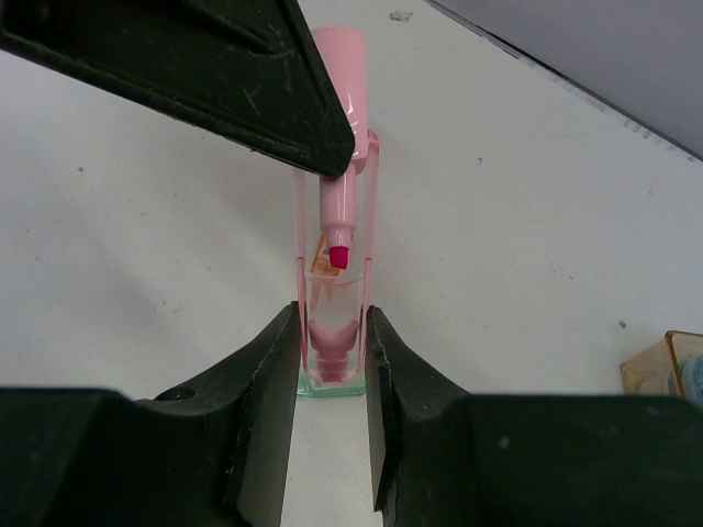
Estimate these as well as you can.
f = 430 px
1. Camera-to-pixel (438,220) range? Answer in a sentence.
The camera is separated from pixel (438,220) by 410 mm.
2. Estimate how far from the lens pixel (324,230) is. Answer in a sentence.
The photo places pixel (324,230) at a depth of 126 mm.
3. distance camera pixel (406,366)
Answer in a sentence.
Seen from the camera, pixel (406,366) lies at a depth of 94 mm.
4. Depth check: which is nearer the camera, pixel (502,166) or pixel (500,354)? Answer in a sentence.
Checking pixel (502,166) against pixel (500,354), the one with less depth is pixel (500,354).
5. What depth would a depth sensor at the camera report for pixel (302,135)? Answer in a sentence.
Measured from the camera, pixel (302,135) is 111 mm away.
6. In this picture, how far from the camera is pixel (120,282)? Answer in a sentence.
The photo places pixel (120,282) at a depth of 369 mm.
